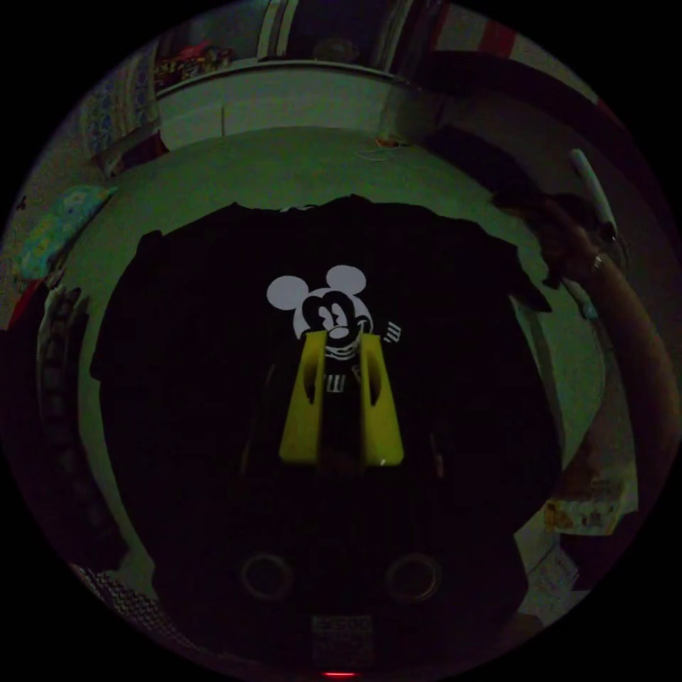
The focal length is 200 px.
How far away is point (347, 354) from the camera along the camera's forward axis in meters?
0.29
